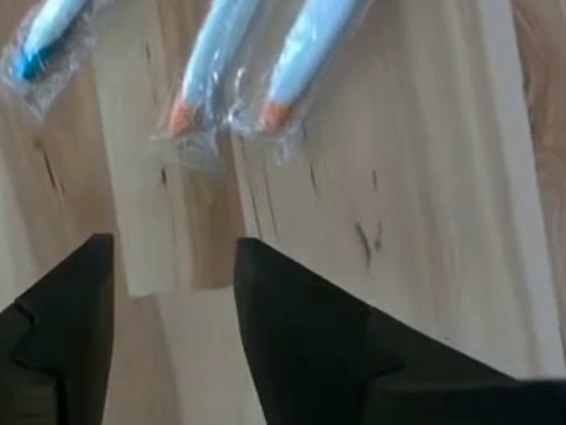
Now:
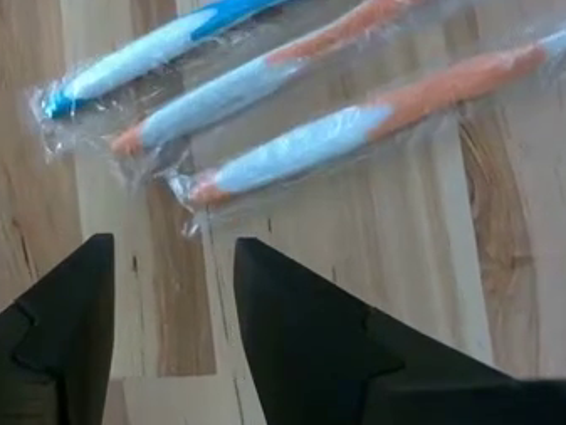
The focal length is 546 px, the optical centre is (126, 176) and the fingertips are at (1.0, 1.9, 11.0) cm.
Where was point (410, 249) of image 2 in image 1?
[456, 143]
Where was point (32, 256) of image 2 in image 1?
[58, 177]
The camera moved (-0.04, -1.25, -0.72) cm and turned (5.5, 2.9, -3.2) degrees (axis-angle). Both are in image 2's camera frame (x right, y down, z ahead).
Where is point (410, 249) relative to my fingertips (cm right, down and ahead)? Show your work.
In image 1: (456, 143)
Lens distortion: small
Corrected for the turn = (456, 143) rotated by (-5.5, -2.9, 3.2) degrees = (419, 213)
Parallax in y = 213 − 249 = -36 px
Pixels from centre = 213 − 176 = 37 px
Depth = (focal length × move down − pixels from centre × move ahead) / parallax = (546 × (-1.25) − 37 × (-0.72)) / (-36) = (-682.5 − (-26.64)) / (-36) = -655.86 / (-36) = 18.2 cm
Right of the camera = (x − centre x) × depth / focal length = (410 − 126) × 18.2 / 546 = 9.5 cm
Down from the camera = (y − centre y) × depth / focal length = (249 − 176) × 18.2 / 546 = 2.4 cm
Offset = (right, down, depth) − fingertips = (9.5, 2.4, 18.2) − (1.0, 1.9, 11.0) = (8.5, 0.5, 7.2) cm
If I closed now, would that point be between the fingertips? no
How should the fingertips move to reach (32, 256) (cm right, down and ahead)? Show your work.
In image 1: (58, 177)
Lens distortion: small
Corrected for the turn = (58, 177) rotated by (-5.5, -2.9, 3.2) degrees = (28, 225)
Parallax in y = 225 − 256 = -31 px
Pixels from centre = 225 − 176 = 49 px
Depth = (focal length × move down − pixels from centre × move ahead) / parallax = (546 × (-1.25) − 49 × (-0.72)) / (-31) = (-682.5 − (-35.28)) / (-31) = -647.22 / (-31) = 20.9 cm
Right of the camera = (x − centre x) × depth / focal length = (32 − 126) × 20.9 / 546 = -3.6 cm
Down from the camera = (y − centre y) × depth / focal length = (256 − 176) × 20.9 / 546 = 3.1 cm
Offset = (right, down, depth) − fingertips = (-3.6, 3.1, 20.9) − (1.0, 1.9, 11.0) = (-4.6, 1.2, 9.9) cm
If I closed now, would that point be between the fingertips? no
